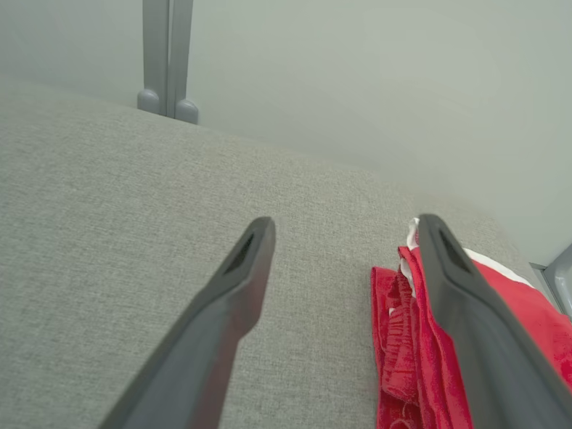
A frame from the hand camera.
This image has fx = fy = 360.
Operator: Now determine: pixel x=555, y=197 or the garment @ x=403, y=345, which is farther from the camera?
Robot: pixel x=555, y=197
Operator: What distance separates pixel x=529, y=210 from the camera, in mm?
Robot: 769 millimetres
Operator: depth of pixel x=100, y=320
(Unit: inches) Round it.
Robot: 9 inches
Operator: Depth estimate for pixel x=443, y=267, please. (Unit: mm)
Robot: 84 millimetres
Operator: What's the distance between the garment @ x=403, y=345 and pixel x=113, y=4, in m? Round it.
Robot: 0.66 metres
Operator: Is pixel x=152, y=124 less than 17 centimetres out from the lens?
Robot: no
